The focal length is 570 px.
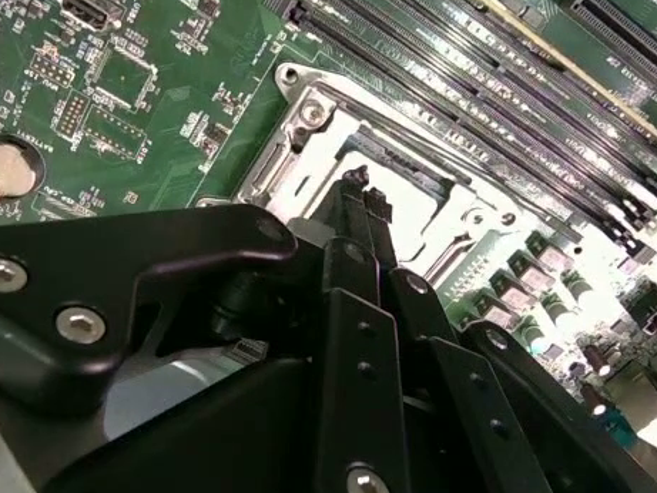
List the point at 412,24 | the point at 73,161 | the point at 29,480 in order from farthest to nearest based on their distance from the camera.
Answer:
the point at 73,161, the point at 412,24, the point at 29,480

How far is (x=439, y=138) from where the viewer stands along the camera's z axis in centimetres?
19.3

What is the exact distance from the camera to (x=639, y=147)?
19.4 centimetres

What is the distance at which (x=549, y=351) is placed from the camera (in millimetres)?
238

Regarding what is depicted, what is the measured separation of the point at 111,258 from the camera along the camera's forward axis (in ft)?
0.27

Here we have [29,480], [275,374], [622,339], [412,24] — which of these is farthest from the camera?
[622,339]

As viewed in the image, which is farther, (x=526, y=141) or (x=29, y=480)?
(x=526, y=141)

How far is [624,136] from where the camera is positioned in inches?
7.59

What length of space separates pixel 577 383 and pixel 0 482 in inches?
9.34

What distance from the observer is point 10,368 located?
0.07 m

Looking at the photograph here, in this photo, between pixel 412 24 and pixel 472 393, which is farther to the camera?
pixel 412 24

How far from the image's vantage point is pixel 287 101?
0.613ft

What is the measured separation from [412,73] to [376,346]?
0.383ft

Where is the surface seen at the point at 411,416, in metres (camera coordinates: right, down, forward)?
(0.013, 0.027, 0.091)

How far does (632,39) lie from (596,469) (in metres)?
0.14

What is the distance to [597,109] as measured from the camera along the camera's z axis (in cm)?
18.9

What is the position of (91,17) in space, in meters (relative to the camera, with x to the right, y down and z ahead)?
(-0.069, -0.067, 0.161)

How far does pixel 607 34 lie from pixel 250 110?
4.43 inches

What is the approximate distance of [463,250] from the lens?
0.21 m

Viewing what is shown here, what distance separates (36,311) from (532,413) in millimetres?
84

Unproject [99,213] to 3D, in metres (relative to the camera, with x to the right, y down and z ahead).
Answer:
(-0.084, -0.012, 0.204)

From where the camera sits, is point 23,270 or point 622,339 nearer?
point 23,270
